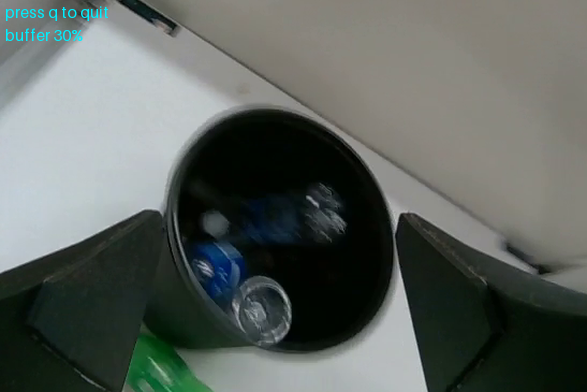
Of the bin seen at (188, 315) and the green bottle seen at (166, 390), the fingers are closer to the bin.
